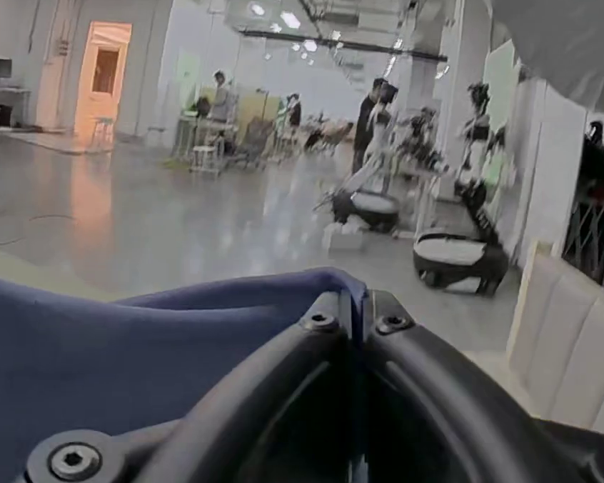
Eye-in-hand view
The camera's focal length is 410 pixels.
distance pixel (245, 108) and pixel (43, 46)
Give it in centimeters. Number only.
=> 404.8
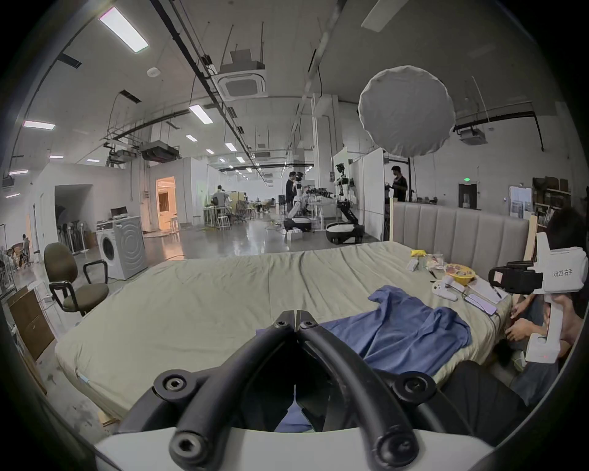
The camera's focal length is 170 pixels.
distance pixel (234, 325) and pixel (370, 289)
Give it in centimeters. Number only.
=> 56.3
